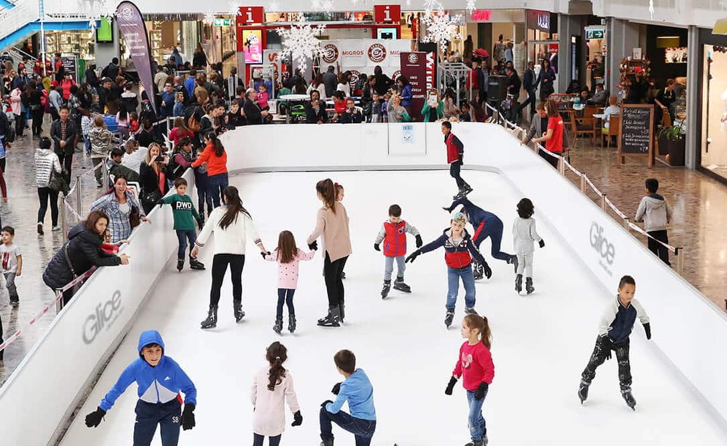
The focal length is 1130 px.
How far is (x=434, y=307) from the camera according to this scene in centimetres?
1250

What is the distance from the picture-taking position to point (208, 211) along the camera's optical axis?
53.7 ft

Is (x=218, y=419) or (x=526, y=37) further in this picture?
(x=526, y=37)

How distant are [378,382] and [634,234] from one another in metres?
6.53

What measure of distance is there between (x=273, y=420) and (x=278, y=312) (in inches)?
152

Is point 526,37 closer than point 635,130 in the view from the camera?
No

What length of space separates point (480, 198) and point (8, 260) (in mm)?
9881

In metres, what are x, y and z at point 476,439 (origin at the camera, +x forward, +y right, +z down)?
(8.23, 0.82, 1.58)

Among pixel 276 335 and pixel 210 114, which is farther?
pixel 210 114

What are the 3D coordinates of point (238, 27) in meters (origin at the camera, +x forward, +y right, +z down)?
(34.73, -3.83, -6.03)

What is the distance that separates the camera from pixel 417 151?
22.9 m

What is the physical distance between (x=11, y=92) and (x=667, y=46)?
15546mm

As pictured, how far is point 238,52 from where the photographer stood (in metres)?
35.6

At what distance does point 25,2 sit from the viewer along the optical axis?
3655cm

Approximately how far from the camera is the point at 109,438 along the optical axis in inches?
350

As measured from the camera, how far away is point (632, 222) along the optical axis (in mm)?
14275

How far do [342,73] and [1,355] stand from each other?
21.4 m

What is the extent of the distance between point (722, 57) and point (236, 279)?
12.6 metres

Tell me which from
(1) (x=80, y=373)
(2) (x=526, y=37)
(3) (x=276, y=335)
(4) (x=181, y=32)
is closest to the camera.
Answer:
(1) (x=80, y=373)

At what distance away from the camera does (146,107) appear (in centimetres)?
2391

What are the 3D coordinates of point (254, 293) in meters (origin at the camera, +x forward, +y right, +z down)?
(13.25, -1.28, 0.83)

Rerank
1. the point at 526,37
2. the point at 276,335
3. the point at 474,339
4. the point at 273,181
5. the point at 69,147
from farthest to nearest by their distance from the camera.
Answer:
the point at 526,37, the point at 273,181, the point at 69,147, the point at 276,335, the point at 474,339

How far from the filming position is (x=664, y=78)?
91.9 ft
